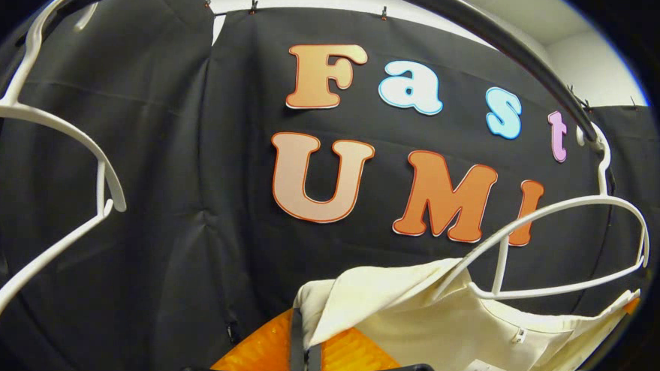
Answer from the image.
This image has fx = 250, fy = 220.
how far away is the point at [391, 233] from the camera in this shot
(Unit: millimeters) The camera is 823 millimeters from the point at [391, 233].
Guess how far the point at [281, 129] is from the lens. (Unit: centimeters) Close to 83.3 centimeters.
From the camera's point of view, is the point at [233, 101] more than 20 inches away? Yes
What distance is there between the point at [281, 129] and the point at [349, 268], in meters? Best guess: 0.634 meters.
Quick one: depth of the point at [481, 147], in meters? 0.795 meters, roughly.
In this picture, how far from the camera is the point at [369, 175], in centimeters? About 81.3 centimeters.
